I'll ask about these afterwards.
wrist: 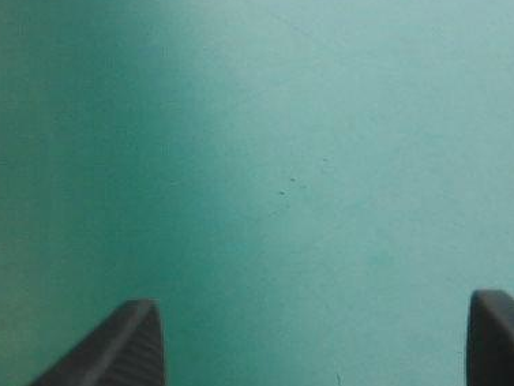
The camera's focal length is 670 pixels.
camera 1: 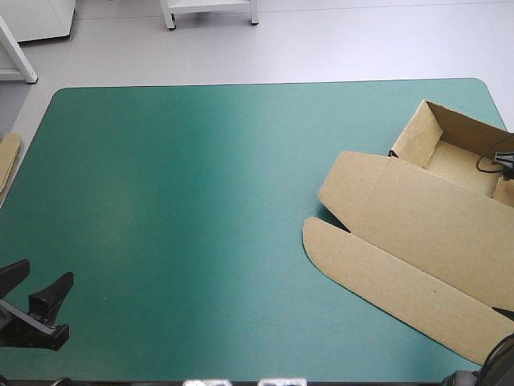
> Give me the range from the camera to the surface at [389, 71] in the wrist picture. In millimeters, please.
508
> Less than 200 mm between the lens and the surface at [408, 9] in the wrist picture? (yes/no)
No.
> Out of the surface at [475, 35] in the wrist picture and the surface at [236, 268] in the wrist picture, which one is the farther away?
surface at [475, 35] in the wrist picture
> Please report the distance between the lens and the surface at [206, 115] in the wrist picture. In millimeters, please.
510
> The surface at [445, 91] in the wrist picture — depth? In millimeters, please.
491
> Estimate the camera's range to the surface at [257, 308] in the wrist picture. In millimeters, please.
422
